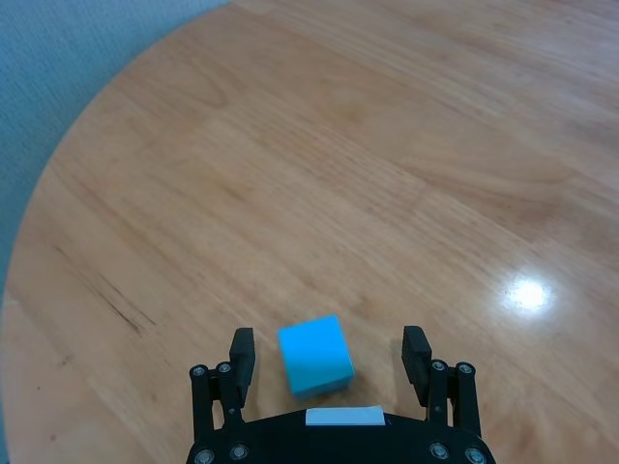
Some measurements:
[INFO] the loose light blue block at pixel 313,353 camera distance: 176 mm
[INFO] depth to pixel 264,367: 202 mm
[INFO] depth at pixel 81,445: 184 mm
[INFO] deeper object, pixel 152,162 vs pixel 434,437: pixel 152,162
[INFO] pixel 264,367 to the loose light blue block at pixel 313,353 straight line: 40 mm
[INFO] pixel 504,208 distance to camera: 251 mm
